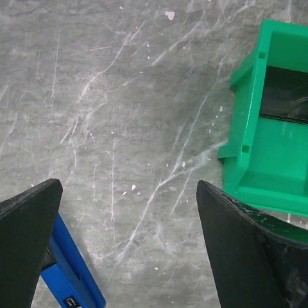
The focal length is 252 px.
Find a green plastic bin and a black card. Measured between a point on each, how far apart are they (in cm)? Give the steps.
Green plastic bin: pixel (280, 160), depth: about 30.5 cm
Black card: pixel (290, 95), depth: about 29.9 cm
Offset across the image: about 7.8 cm
Depth offset = 30.5 - 29.9 = 0.6 cm
Distance = sqrt(offset across the image^2 + depth offset^2) = sqrt(7.8^2 + 0.6^2) = 7.8 cm
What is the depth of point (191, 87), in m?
0.312
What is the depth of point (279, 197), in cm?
25.9
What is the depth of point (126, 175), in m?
0.310
